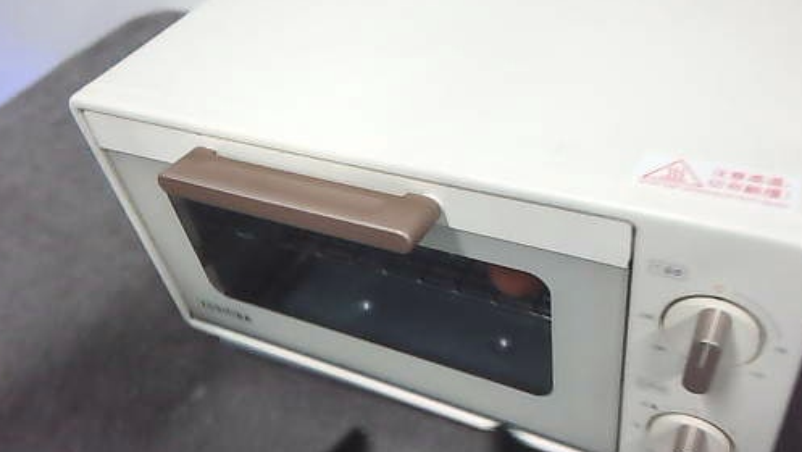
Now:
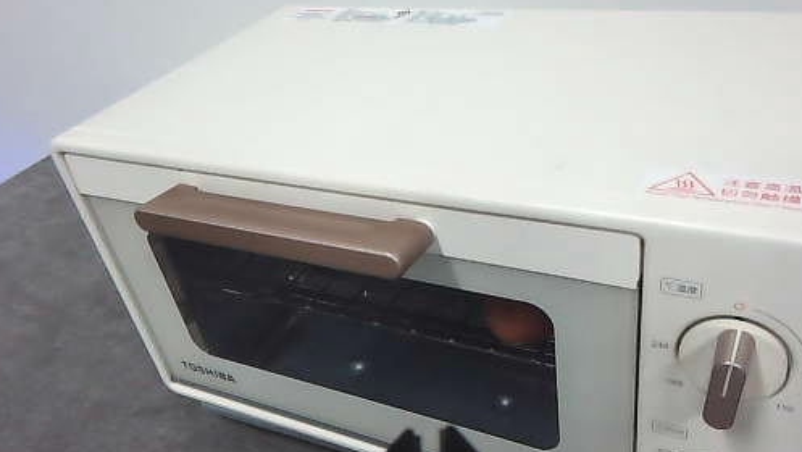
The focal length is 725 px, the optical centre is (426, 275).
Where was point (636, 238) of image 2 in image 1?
[628, 225]
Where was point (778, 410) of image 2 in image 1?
[750, 376]
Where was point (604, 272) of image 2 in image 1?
[598, 252]
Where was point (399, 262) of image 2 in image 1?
[409, 238]
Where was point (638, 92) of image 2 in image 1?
[639, 64]
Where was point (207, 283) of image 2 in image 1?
[222, 230]
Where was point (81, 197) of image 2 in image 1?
[101, 151]
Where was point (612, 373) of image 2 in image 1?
[602, 336]
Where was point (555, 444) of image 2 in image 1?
[549, 392]
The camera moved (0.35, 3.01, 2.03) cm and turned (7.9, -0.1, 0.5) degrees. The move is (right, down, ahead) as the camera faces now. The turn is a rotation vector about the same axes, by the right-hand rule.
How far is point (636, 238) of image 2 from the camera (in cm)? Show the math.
In image 1: (628, 225)
Lens distortion: small
Without the rotation = (628, 225) rotated by (-7.9, 0.1, -0.5) degrees = (629, 323)
Disparity in y = 323 − 238 = 85 px
Pixels from centre = 323 − 275 = 48 px
Depth = (focal length × move down − pixels from centre × move ahead) / disparity = (725 × 3.01 − 48 × 2.03) / 85 = (2182.25 − 97.44) / 85 = 2084.81 / 85 = 24.5 cm
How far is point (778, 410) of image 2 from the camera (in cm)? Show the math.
In image 1: (750, 376)
Lens distortion: small
Without the rotation = (750, 376) rotated by (-7.9, 0.1, -0.5) degrees = (762, 478)
Disparity in y = 478 − 410 = 68 px
Pixels from centre = 478 − 275 = 203 px
Depth = (focal length × move down − pixels from centre × move ahead) / disparity = (725 × 3.01 − 203 × 2.03) / 68 = (2182.25 − 412.09) / 68 = 1770.16 / 68 = 26.0 cm
